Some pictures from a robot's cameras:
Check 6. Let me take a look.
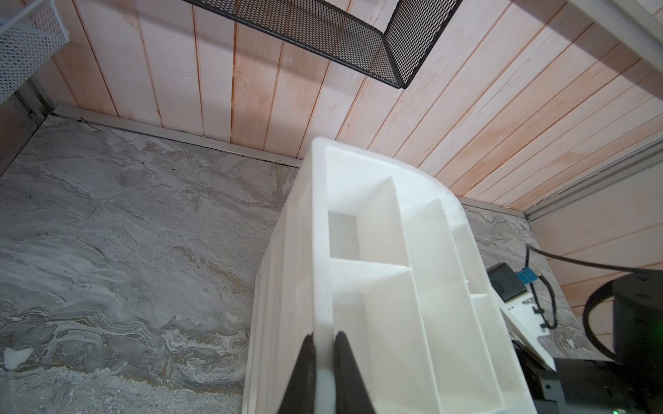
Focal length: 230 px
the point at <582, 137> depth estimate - 504 mm
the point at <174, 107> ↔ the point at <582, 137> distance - 824 mm
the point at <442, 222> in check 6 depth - 199 mm
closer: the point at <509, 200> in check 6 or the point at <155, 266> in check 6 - the point at <155, 266> in check 6
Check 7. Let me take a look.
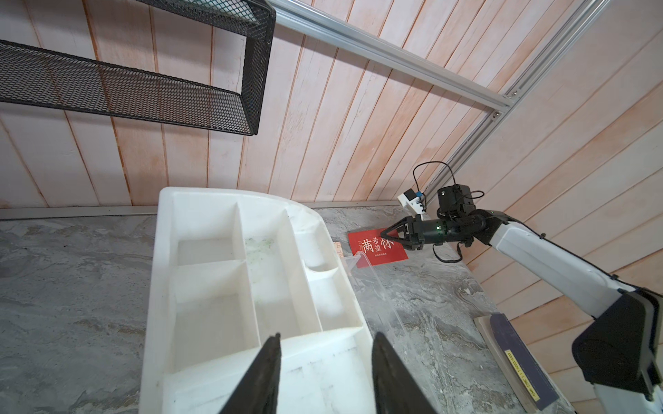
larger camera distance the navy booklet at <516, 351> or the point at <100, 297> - the navy booklet at <516, 351>
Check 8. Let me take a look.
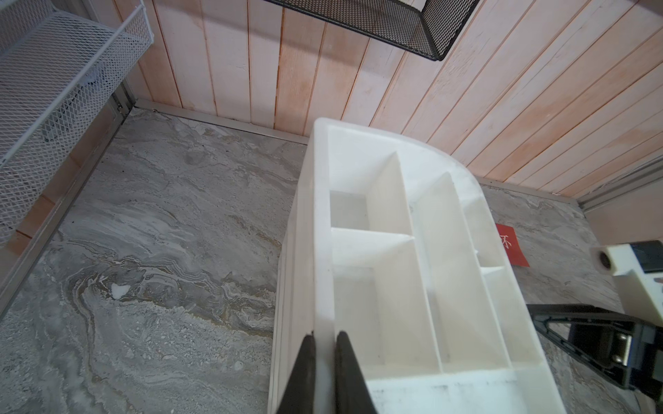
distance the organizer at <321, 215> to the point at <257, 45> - 390 mm
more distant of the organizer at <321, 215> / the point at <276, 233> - the point at <276, 233>
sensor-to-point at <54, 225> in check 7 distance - 382 mm
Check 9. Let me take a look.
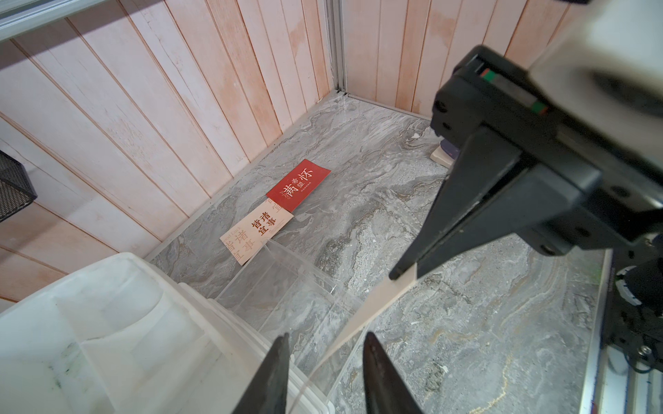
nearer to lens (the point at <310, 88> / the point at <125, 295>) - the point at <125, 295>
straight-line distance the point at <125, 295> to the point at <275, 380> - 238 mm
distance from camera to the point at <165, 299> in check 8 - 303 mm
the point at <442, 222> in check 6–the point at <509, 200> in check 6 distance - 653 mm
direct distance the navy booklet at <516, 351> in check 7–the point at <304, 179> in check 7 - 646 mm
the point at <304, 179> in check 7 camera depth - 608 mm
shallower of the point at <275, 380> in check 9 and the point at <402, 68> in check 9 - the point at <275, 380> in check 9
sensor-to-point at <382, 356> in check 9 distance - 78 mm
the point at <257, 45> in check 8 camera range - 380 mm
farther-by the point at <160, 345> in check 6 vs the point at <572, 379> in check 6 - 62 mm
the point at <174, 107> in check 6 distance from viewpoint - 397 mm
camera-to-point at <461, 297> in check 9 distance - 374 mm
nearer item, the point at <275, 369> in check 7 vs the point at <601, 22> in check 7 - the point at <275, 369> in check 7
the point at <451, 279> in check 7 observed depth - 648 mm
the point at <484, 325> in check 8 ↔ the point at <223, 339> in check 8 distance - 290 mm
